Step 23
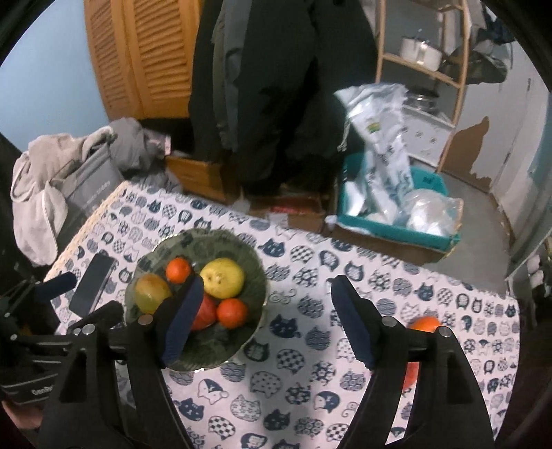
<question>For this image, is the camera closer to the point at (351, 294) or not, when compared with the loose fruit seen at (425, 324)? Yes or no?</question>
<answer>yes</answer>
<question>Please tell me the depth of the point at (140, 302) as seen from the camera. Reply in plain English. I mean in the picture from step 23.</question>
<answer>The camera is 27.3 centimetres from the point at (140, 302).</answer>
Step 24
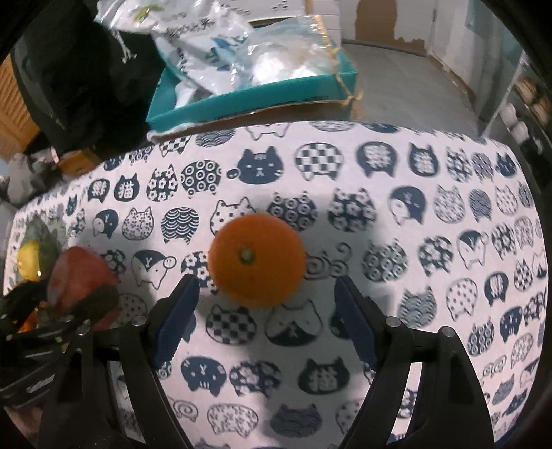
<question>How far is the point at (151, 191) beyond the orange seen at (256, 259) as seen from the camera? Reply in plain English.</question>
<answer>Roughly 8.2 centimetres farther from the camera.</answer>
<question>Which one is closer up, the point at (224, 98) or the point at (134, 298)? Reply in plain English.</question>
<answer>That would be the point at (134, 298).</answer>
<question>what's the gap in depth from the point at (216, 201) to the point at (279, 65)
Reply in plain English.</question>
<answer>About 9.2 centimetres.</answer>
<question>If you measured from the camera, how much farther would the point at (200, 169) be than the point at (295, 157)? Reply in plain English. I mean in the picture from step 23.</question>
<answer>Looks like 24.0 centimetres.</answer>
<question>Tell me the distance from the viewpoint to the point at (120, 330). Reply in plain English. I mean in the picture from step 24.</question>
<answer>Looks like 6.2 centimetres.</answer>
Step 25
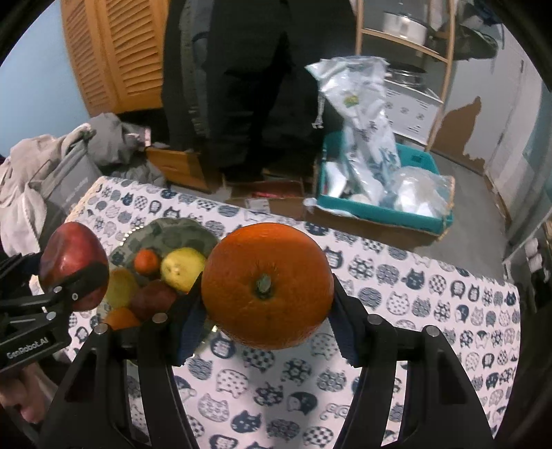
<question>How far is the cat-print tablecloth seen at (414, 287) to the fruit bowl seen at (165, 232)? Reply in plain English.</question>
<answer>approx 45.0 centimetres</answer>
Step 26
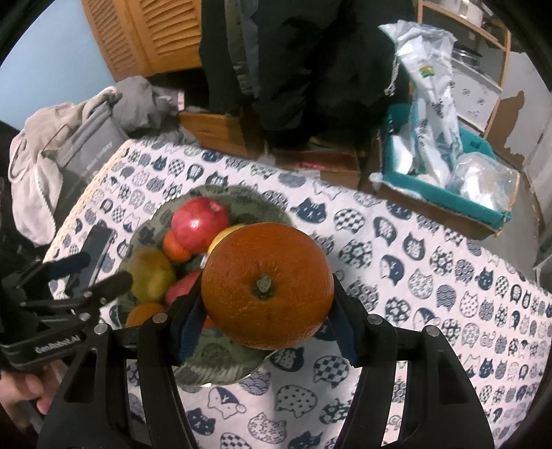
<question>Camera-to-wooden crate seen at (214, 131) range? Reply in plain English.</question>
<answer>I'd say 76.7 centimetres.</answer>
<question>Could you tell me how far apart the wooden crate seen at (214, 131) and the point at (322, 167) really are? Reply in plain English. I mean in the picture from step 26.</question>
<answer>Somewhere around 44.0 centimetres.</answer>
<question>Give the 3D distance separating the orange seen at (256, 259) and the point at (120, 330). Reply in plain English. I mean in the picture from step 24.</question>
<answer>Looks like 7.8 centimetres.</answer>
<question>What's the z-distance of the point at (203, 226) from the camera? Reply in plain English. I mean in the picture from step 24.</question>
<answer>Depth: 18.0 centimetres.</answer>
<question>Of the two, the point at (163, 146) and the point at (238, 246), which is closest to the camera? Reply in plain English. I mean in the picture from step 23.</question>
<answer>The point at (238, 246) is nearer the lens.</answer>
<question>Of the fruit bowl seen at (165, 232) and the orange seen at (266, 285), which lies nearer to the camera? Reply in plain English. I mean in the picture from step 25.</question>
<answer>It's the orange.</answer>
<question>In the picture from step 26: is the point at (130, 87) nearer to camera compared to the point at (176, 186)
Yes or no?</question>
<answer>no</answer>
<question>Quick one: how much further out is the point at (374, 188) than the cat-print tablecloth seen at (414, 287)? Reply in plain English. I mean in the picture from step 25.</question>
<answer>By about 17.4 centimetres.</answer>
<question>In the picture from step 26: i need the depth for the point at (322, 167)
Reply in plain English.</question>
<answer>Approximately 65.5 centimetres.</answer>
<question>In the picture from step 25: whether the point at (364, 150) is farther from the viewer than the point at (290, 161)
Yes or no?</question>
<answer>no</answer>
